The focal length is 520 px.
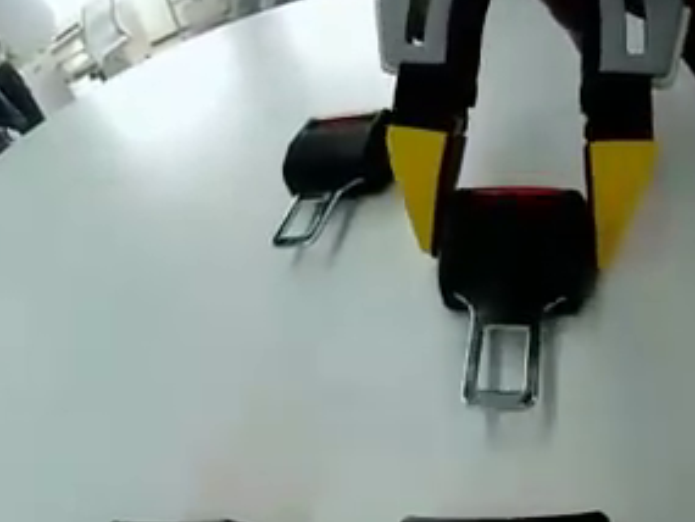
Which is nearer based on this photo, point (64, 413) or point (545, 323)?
point (545, 323)

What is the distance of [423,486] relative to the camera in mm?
134

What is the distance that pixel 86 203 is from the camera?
1.135ft

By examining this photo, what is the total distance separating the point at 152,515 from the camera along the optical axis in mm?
157

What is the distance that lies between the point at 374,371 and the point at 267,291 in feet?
0.214

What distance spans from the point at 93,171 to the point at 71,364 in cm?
21.0

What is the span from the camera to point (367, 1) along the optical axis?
1.553 feet

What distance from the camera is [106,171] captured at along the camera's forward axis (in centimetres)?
37.1

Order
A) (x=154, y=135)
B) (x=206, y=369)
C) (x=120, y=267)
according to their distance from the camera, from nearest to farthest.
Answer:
1. (x=206, y=369)
2. (x=120, y=267)
3. (x=154, y=135)

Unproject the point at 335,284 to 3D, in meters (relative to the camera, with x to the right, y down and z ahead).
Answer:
(-0.005, 0.009, 0.200)

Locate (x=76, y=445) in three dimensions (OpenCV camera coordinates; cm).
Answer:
(-12.2, 6.6, 19.3)

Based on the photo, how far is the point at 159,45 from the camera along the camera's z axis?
11.499ft

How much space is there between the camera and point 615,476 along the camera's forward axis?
0.117m

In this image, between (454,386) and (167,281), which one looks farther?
(167,281)

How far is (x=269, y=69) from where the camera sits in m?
0.395

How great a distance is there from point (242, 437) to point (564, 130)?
7.77 inches

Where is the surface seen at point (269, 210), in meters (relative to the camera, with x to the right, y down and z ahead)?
(-0.038, -0.025, 0.249)

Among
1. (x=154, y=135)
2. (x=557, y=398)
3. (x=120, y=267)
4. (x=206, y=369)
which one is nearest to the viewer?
(x=557, y=398)

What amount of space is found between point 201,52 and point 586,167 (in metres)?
0.477

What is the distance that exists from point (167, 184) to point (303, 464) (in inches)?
8.64

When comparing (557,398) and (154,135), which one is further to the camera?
(154,135)

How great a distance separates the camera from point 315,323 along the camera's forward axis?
18.9cm

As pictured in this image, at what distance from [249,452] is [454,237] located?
0.322ft
